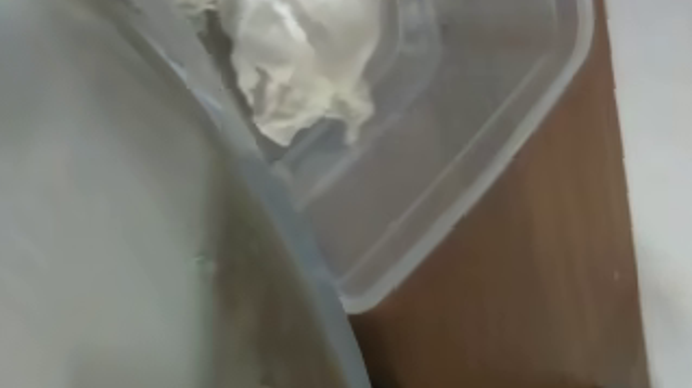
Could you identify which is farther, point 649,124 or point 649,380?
point 649,380

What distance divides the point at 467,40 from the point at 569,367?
14.04 inches

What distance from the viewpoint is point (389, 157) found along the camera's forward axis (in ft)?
1.088

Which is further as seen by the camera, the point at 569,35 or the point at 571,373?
the point at 571,373

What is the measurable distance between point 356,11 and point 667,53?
1.083 ft

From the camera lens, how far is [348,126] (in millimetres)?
329

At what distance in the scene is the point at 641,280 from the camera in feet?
2.315

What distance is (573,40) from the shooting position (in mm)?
318

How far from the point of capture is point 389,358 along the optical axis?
0.421 meters

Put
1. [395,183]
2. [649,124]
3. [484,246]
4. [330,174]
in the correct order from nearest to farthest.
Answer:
[395,183] → [330,174] → [484,246] → [649,124]

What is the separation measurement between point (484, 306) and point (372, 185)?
0.690 ft

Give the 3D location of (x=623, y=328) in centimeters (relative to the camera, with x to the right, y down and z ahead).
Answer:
(28.0, 13.5, 68.1)

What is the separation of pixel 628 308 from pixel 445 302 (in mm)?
314

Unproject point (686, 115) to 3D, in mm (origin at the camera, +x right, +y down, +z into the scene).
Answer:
(275, -63, 559)

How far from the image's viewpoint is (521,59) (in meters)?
0.329

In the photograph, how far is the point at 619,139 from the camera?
59.7cm

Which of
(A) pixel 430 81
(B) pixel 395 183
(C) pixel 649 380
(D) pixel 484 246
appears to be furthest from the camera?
(C) pixel 649 380

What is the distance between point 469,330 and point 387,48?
21.4 centimetres

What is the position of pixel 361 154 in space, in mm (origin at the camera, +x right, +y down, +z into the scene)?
(8, -18, 347)

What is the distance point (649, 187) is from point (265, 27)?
1.532ft

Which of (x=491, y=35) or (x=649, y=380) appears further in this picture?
(x=649, y=380)

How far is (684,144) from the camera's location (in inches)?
22.67

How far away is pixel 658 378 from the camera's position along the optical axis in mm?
789
